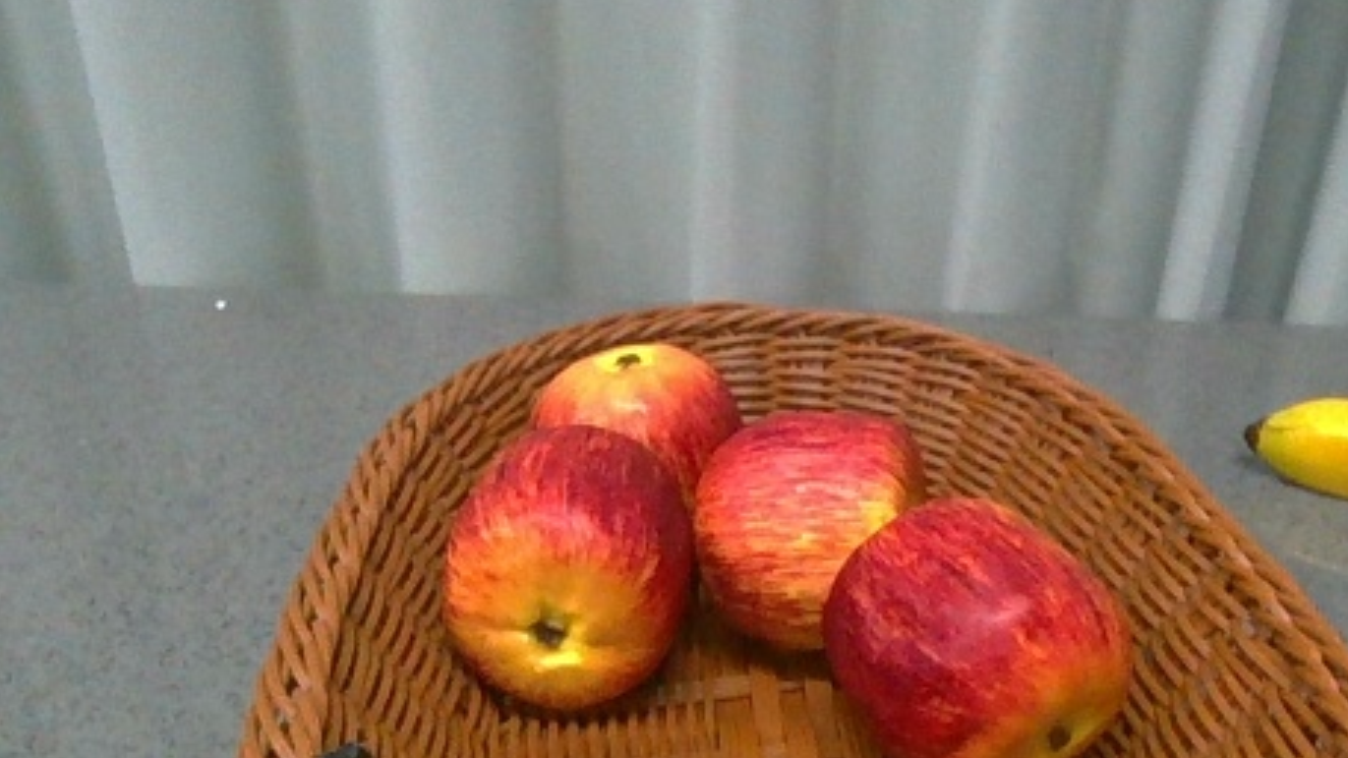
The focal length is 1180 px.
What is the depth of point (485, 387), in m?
0.386
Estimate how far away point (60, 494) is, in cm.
44.6
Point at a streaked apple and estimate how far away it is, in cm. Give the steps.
Position in the image: (977, 644)
Endpoints: (869, 541), (1082, 754)
Apparent size = sqrt((1082 - 869)**2 + (754 - 541)**2) = 301 px
True size ~ 7.1 cm
Depth = focal length * true size / apparent size = 1180 * 7.1 / 301 = 27.8 cm
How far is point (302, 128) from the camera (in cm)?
65.5
